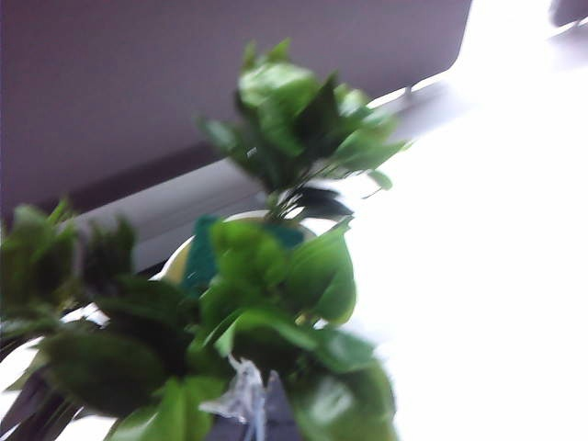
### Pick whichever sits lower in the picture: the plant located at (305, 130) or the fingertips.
the fingertips

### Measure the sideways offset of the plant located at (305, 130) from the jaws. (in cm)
1.0 cm right

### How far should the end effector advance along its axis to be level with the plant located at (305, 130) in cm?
~26.3 cm

